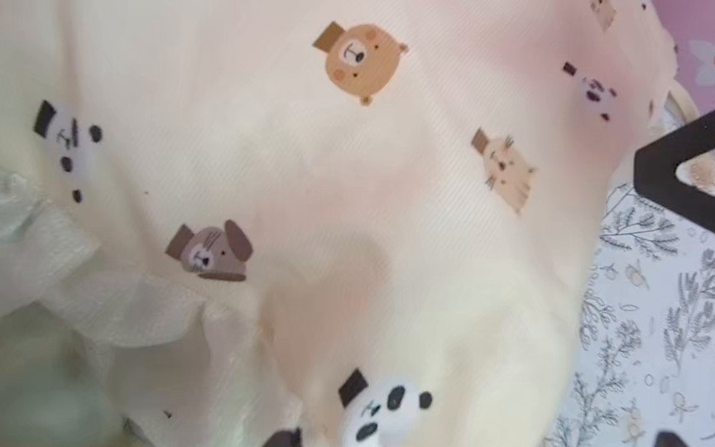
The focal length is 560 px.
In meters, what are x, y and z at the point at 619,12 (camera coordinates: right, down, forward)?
(0.134, -0.101, 0.254)

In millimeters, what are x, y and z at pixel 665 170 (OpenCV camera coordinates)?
(106, -16, 174)

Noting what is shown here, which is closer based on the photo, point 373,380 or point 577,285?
point 373,380

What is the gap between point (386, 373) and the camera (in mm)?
160

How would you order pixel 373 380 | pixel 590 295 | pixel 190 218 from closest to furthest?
pixel 373 380
pixel 190 218
pixel 590 295

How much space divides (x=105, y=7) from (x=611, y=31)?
0.21m

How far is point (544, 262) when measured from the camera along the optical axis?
18.5 cm

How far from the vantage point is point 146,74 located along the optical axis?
0.18 meters

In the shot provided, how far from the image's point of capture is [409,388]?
0.16 meters

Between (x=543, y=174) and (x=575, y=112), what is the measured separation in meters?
0.04

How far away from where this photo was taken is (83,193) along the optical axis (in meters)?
0.19

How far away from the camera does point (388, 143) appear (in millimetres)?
178

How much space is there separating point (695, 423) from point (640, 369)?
1.70 inches

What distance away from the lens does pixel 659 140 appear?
177 millimetres

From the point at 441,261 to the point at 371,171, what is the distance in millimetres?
34

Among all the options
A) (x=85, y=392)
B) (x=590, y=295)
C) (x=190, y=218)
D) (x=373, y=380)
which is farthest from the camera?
(x=590, y=295)

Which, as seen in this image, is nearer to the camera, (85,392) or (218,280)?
(218,280)

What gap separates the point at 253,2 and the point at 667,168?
0.15m

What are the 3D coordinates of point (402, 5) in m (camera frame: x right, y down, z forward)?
(0.016, -0.074, 0.195)

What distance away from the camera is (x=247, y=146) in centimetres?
17.9

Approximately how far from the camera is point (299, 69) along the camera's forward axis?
0.18 metres

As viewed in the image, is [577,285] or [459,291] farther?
[577,285]
